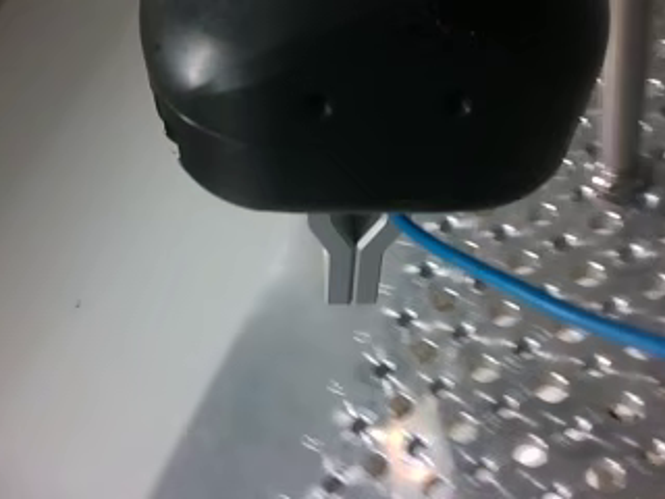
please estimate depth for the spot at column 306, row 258 249 mm
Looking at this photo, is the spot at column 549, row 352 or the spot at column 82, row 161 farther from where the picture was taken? the spot at column 82, row 161
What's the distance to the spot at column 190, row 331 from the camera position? 251 mm
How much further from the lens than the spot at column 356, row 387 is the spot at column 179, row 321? 44 mm
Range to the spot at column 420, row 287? 224 mm
